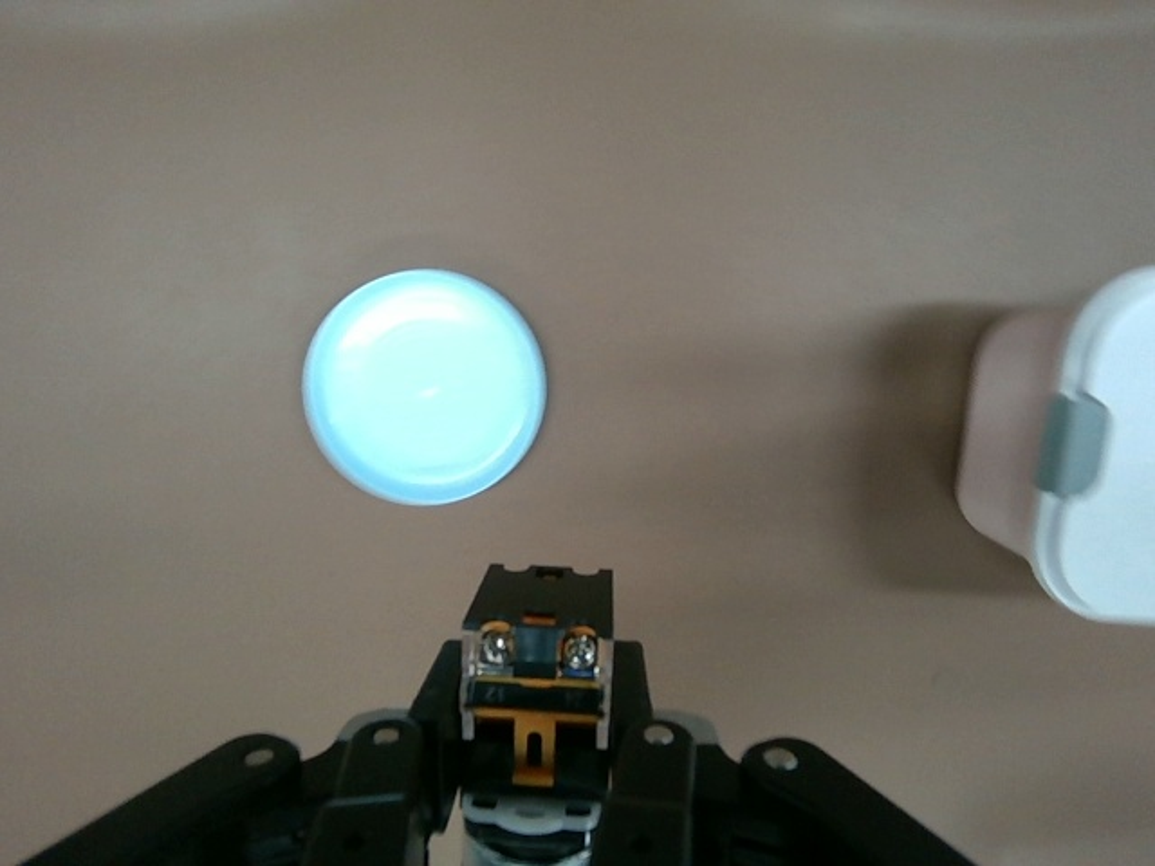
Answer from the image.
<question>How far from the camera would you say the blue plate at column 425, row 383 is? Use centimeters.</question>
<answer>The distance from the camera to the blue plate at column 425, row 383 is 56.8 cm.</answer>
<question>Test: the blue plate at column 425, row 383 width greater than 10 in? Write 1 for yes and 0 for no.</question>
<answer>0</answer>
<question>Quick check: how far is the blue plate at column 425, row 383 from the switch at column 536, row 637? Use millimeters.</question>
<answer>A string stretched from the blue plate at column 425, row 383 to the switch at column 536, row 637 would measure 457 mm.</answer>
